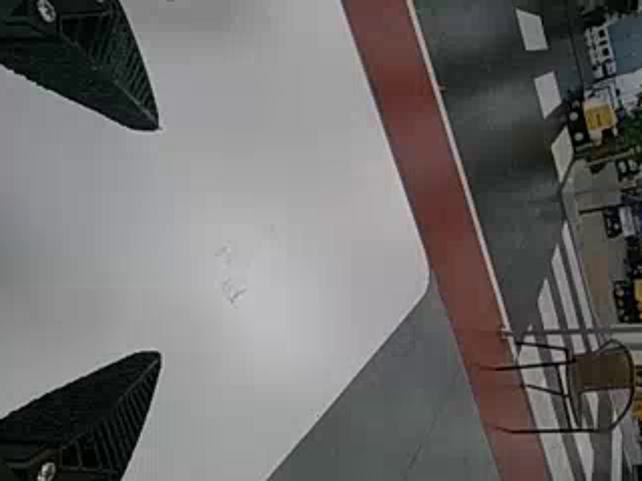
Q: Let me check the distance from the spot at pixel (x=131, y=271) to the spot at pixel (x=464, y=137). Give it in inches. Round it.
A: 131 in
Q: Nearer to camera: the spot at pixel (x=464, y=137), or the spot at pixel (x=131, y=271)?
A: the spot at pixel (x=131, y=271)
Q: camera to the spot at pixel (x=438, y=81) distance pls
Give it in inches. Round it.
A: 120 in
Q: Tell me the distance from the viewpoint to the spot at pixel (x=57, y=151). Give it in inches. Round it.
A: 10 in
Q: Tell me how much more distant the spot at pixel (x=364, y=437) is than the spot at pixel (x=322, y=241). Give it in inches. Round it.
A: 52 in
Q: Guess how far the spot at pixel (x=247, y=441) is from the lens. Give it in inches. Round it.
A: 13 in
